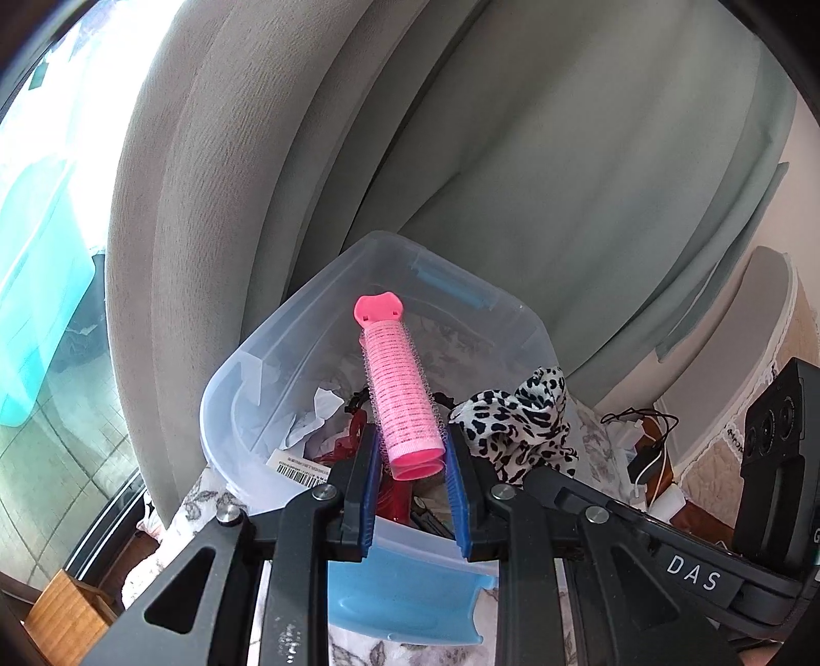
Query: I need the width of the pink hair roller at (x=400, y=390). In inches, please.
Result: 1 in.
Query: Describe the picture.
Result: A black gripper with blue-edged jaws holds a pink hair roller over a clear plastic bin containing a black-and-white animal-print fabric item and other small things, with grey-green curtains behind it.
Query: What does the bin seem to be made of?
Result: It seems to be made of translucent plastic.
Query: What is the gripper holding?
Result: A pink hair roller
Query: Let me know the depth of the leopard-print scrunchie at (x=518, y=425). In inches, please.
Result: 5 in.
